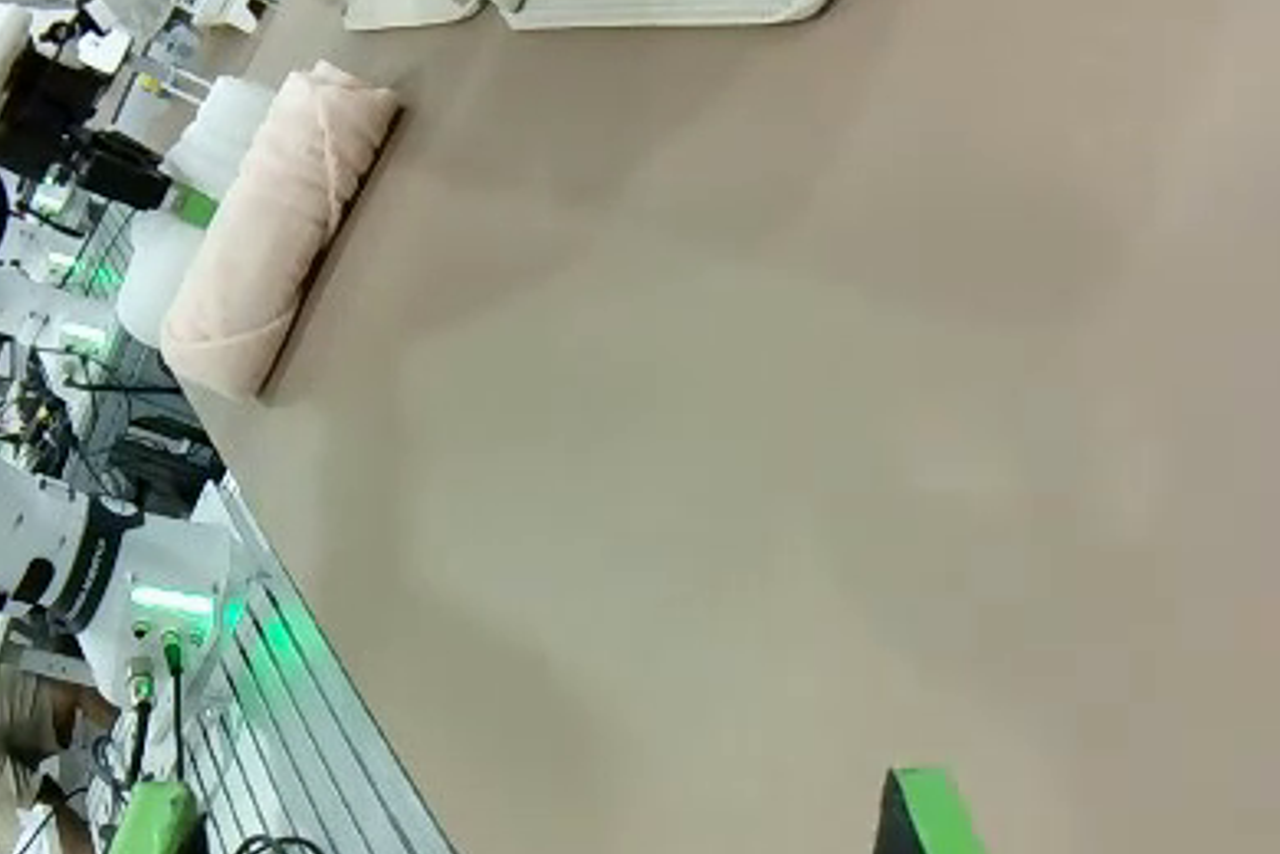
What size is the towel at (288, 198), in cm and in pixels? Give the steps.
Physical size ≈ 21.8 cm
Endpoints: (196, 389), (348, 76)
Size in pixels = √((348 - 196)² + (389 - 76)²) = 348 px
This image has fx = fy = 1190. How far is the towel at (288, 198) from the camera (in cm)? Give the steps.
Depth = focal length · physical size / size in pixels = 1190 · 21.8 / 348 = 74.5 cm
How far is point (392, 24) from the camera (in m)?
0.79
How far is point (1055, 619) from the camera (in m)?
0.26
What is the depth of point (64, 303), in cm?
200.2
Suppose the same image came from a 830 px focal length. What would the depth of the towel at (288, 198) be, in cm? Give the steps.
Depth = focal length · physical size / size in pixels = 830 · 21.8 / 348 = 52.0 cm
